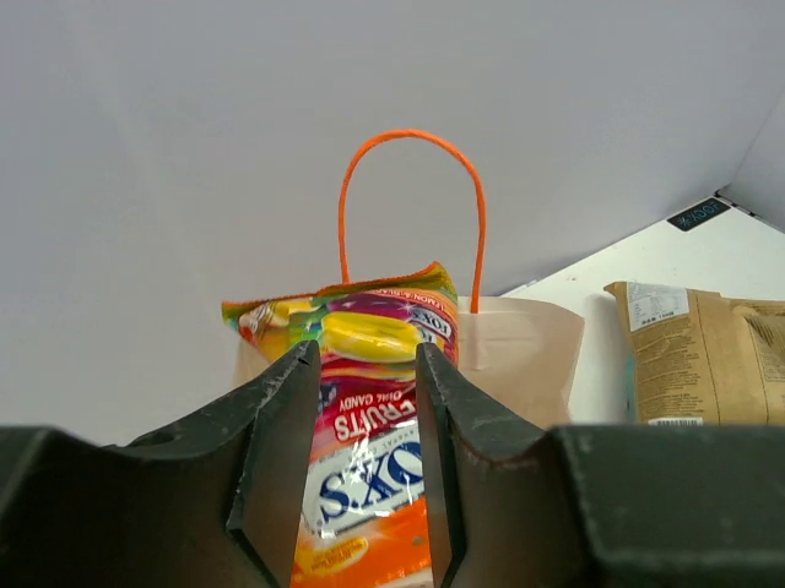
- Left or right of the claw is the tan chip bag at (707,349)?
A) left B) right
- B)
- Could you estimate how far the packet at (363,523) is from the fingertips of the gripper?
A) 10.2 cm B) 5.3 cm C) 19.6 cm
- A)
- Forward distance along the gripper's pointing direction, fingertips to the tan chip bag at (707,349)?
A) 16.3 cm B) 8.3 cm
- A)
